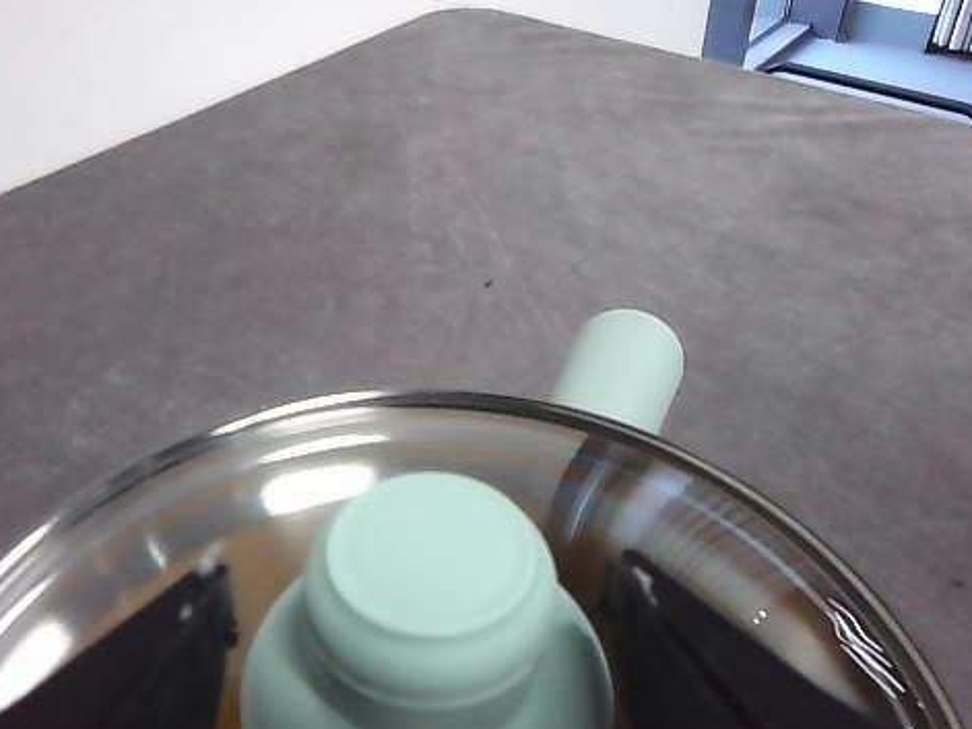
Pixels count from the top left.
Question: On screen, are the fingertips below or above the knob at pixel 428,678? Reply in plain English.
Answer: In the 2D image, the fingertips are above the knob at pixel 428,678.

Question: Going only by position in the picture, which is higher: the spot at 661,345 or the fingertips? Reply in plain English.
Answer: In the picture, the spot at 661,345 appears higher than the fingertips.

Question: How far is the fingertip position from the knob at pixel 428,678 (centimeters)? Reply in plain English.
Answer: The knob at pixel 428,678 sits 3.2 centimeters from the gripper's fingertips.

